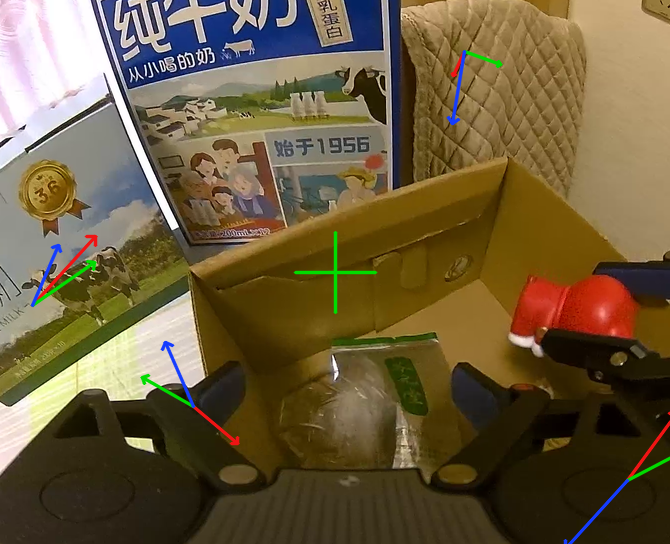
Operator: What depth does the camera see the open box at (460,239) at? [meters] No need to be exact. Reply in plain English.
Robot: Close to 0.26 meters.
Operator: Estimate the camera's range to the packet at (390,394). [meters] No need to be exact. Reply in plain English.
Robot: Somewhere near 0.21 meters.
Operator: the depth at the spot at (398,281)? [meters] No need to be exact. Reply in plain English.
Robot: Approximately 0.26 meters.
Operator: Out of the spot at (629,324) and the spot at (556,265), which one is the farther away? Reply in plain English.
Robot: The spot at (556,265), it's more distant.
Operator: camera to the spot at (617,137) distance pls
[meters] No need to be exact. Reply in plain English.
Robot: 0.49 meters.
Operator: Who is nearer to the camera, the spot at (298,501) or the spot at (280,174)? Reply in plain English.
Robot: Pretty sure it's the spot at (298,501).
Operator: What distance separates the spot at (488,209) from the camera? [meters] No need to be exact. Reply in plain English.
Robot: Approximately 0.25 meters.
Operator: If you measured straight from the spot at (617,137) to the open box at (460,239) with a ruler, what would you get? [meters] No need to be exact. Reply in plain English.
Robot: Estimated: 0.52 meters.
